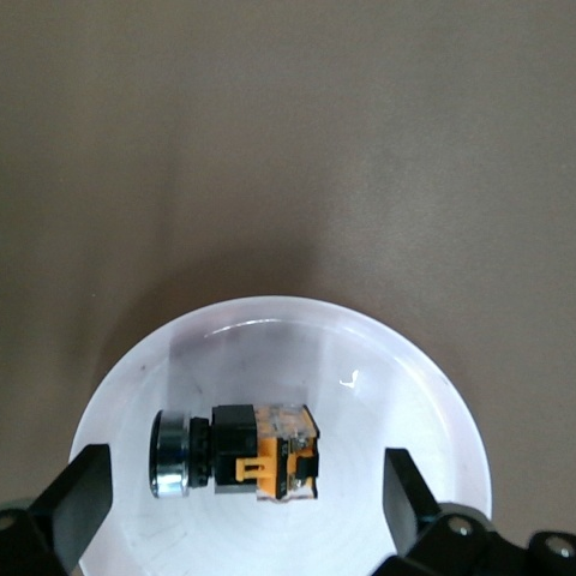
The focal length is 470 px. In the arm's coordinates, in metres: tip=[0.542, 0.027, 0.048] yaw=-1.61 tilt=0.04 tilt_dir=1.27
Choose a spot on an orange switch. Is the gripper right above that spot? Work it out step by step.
Orange switch: pixel (238, 451)
Where the gripper would land: (256, 435)
Offset right in the image: about -0.008 m
Offset up in the image: about -0.005 m
Image right, in the arm's axes = (cos(yaw), sin(yaw)) = (cos(-1.61), sin(-1.61)) = (-0.039, -0.999)
Image up, in the arm's axes = (-sin(yaw), cos(yaw)) = (0.999, -0.039)
Move = offset right * image right + offset up * image up = -0.008 * (-0.039, -0.999) + (-0.005) * (0.999, -0.039) = (-0.005, 0.008) m
New position = tip + move = (0.542, 0.027) + (-0.005, 0.008) = (0.537, 0.035) m
Distance to move = sqrt((-0.005)^2 + 0.008^2) = 0.009 m
Lined up (within 0.02 m)? 0.009 < 0.02, so yes
